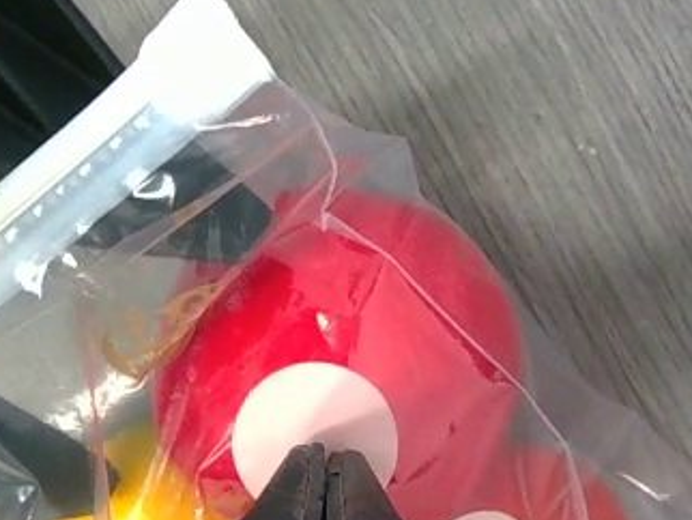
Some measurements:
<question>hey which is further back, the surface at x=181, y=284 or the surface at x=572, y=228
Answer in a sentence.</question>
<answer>Between the surface at x=181, y=284 and the surface at x=572, y=228, the one lying at greater depth is the surface at x=572, y=228.</answer>
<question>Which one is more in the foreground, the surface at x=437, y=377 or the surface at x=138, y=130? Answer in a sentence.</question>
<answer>For the surface at x=437, y=377 versus the surface at x=138, y=130, closer to the camera is the surface at x=138, y=130.</answer>
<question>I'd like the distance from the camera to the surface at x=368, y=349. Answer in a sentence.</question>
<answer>Measured from the camera, the surface at x=368, y=349 is 14.7 centimetres away.</answer>
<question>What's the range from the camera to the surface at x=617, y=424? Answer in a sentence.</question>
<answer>The depth of the surface at x=617, y=424 is 22.2 centimetres.</answer>
